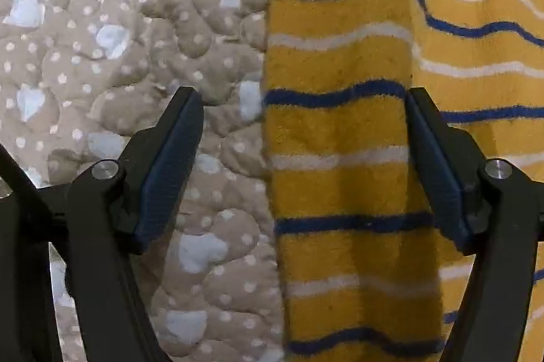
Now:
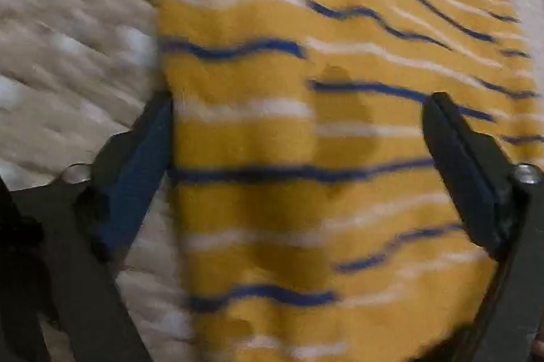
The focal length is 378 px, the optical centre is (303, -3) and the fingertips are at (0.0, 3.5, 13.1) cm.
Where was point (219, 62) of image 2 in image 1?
[321, 107]
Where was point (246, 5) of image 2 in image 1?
[350, 46]
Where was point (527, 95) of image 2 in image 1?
out of view
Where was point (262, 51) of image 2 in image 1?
[363, 94]
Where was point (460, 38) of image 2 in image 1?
out of view
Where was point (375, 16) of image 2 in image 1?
[517, 28]
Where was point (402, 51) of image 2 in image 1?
out of view
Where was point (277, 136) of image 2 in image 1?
[380, 181]
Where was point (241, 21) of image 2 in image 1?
[345, 64]
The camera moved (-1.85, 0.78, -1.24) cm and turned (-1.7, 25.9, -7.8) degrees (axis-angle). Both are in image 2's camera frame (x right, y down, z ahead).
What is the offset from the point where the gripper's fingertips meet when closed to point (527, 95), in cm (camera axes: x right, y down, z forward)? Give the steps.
Match in image 1: out of view, so can't triangulate
Depth ~ 29.2 cm
Right of the camera ~ 20.4 cm
Down from the camera ~ 9.0 cm
From the fingertips = (right, down, depth) - fingertips = (20.4, 9.0, 29.2) - (0.0, 3.5, 13.1) = (20.4, 5.5, 16.1) cm
Would the fingertips close on that exact spot? no
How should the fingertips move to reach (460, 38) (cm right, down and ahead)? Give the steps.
Match in image 1: out of view, so can't triangulate
Depth ~ 27.2 cm
Right of the camera ~ 12.1 cm
Down from the camera ~ 3.2 cm
From the fingertips = (right, down, depth) - fingertips = (12.1, 3.2, 27.2) - (0.0, 3.5, 13.1) = (12.1, -0.3, 14.1) cm
Would the fingertips close on that exact spot? no
